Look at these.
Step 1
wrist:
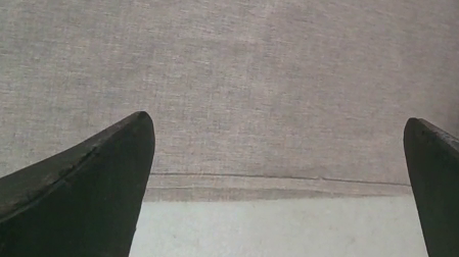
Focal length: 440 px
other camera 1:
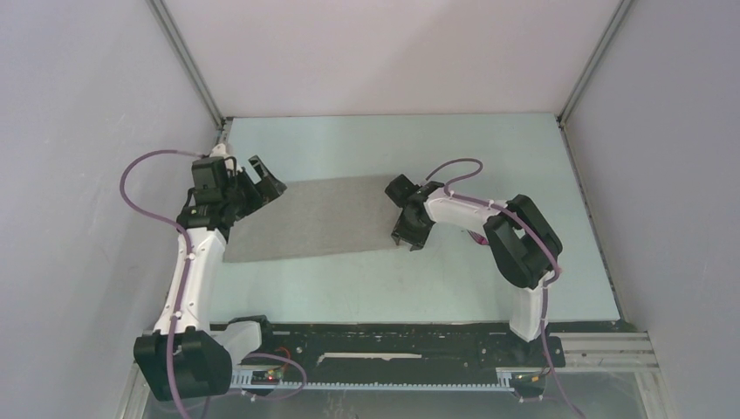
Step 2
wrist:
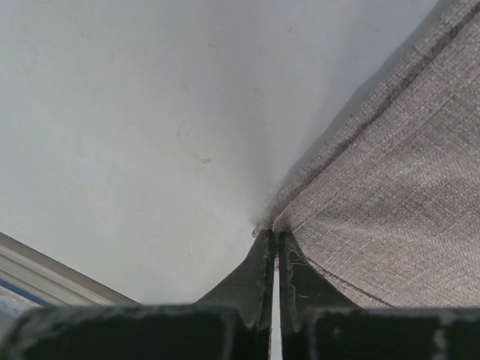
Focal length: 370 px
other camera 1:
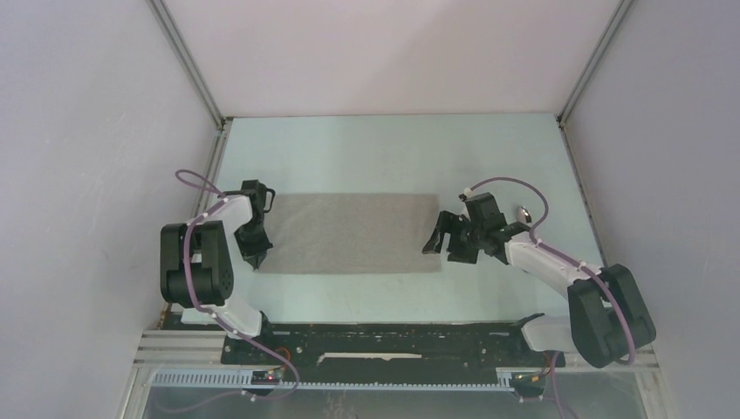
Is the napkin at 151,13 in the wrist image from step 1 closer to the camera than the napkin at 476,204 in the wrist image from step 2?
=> no
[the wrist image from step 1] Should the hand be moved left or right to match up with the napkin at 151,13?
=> left
